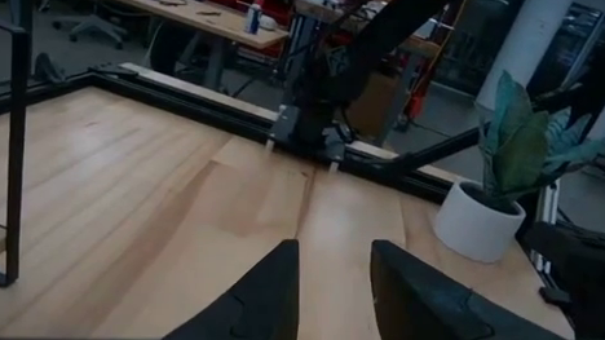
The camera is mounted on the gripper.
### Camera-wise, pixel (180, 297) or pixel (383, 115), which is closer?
Pixel (180, 297)

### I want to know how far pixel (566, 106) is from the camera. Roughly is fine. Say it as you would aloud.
Twenty-three inches

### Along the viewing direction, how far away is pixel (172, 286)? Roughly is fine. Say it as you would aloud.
Thirteen inches

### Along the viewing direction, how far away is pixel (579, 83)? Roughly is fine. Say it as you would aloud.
Twenty-three inches

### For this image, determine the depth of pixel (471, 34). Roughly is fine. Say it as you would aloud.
One hundred seventy inches

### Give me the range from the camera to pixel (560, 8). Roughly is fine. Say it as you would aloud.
One hundred fifty-nine inches

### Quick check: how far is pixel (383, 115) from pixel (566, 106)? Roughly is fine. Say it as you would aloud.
Eighty-six inches

